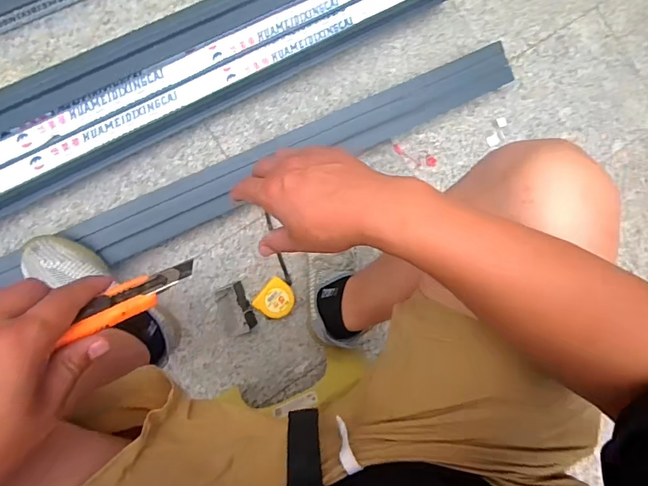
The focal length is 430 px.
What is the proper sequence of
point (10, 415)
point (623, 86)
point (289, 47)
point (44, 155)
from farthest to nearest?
point (623, 86), point (289, 47), point (44, 155), point (10, 415)

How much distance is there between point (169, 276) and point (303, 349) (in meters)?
0.518

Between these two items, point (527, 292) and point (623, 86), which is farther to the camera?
point (623, 86)

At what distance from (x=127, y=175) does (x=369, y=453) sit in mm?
641

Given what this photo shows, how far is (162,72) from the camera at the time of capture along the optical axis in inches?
28.71

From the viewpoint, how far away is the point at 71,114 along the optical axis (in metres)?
0.696

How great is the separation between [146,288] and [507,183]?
0.327m

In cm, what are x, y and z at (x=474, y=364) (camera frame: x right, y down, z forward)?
(14.7, 11.8, 43.5)

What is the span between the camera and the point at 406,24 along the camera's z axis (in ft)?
2.955

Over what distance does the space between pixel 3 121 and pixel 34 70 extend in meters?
0.116

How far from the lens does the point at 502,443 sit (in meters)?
0.420

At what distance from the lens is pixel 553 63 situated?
0.943 m

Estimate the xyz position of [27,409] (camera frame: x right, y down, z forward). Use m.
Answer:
(-0.175, 0.098, 0.258)

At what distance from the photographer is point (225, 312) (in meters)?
0.810

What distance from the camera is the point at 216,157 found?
820mm

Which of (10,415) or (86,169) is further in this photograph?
(86,169)

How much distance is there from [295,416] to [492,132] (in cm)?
72.4

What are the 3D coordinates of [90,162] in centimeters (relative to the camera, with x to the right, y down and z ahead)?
(-41.2, -14.3, 74.3)

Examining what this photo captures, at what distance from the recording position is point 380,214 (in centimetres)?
33.3

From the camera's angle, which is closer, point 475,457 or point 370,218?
point 370,218

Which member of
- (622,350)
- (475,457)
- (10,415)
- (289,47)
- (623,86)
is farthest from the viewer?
(623,86)

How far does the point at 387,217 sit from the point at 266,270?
1.739 feet

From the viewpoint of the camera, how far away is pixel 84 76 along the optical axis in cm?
76.8
